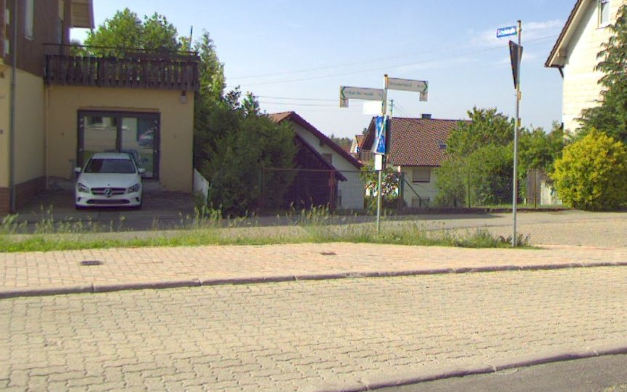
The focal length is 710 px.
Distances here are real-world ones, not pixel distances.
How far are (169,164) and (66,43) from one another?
7.65 metres

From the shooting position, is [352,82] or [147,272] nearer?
[147,272]

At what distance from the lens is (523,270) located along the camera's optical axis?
851 centimetres

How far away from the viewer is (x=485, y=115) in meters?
51.2

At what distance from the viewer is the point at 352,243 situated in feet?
32.0

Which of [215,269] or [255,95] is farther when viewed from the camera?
[255,95]

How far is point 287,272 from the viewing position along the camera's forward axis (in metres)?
7.69

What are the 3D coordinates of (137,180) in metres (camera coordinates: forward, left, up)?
(21.06, 5.02, 0.45)

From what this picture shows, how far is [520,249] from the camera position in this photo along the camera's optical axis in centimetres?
1029

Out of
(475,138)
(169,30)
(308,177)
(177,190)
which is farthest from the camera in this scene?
(475,138)

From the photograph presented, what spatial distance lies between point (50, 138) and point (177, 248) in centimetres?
1789

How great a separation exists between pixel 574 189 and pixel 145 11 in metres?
33.4

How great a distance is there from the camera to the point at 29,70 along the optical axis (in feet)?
74.1

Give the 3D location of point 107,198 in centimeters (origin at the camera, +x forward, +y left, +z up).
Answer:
(2032, 568, -5)

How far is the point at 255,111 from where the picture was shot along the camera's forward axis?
25.0 meters

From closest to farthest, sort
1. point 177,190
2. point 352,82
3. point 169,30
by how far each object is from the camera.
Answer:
1. point 352,82
2. point 177,190
3. point 169,30

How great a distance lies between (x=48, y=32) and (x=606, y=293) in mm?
22713

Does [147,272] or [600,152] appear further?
[600,152]

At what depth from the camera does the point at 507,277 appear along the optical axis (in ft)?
26.4

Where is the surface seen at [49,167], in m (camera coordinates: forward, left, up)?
(25.04, 8.95, 0.96)

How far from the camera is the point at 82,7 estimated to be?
30.3 m

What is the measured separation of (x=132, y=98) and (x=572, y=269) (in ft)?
64.6

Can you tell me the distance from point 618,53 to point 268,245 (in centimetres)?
2388
